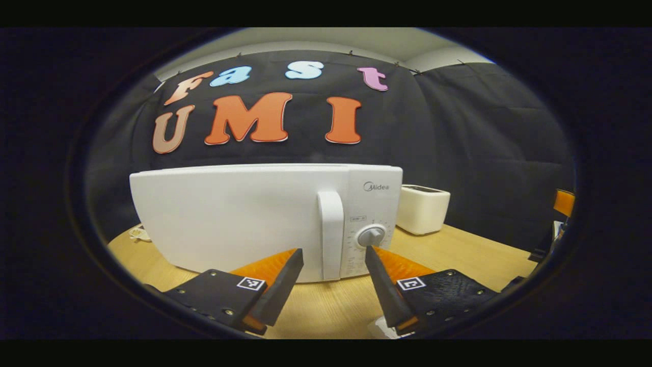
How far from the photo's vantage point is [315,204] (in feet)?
0.53

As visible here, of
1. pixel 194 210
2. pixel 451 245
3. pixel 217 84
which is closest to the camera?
pixel 194 210

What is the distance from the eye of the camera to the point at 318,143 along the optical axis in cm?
60.2

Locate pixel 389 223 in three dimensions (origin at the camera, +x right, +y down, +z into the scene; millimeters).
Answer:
(76, 50, 182)

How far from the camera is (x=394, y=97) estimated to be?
596 millimetres

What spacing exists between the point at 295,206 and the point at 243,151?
1.891 ft

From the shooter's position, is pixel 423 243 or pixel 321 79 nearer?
pixel 423 243

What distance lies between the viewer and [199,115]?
0.52 m

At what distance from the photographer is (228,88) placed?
1.762 ft

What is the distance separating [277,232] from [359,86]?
0.73 m

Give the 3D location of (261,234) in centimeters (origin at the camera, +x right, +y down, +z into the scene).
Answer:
(-7.0, 5.8, 15.8)

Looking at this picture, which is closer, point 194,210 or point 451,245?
point 194,210

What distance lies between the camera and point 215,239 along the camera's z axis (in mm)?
147

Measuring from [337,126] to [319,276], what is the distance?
574 millimetres

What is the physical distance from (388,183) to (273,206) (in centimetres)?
12.4

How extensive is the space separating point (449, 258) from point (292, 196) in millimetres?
349

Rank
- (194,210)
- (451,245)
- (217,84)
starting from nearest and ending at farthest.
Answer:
(194,210), (451,245), (217,84)

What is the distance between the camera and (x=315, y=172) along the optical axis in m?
0.15

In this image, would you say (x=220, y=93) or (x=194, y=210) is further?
(x=220, y=93)

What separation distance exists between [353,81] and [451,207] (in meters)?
0.78

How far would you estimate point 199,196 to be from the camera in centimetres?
13.2

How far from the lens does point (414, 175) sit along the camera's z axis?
615 mm

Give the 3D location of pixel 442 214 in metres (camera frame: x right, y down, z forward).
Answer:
(0.303, 0.083, 0.342)
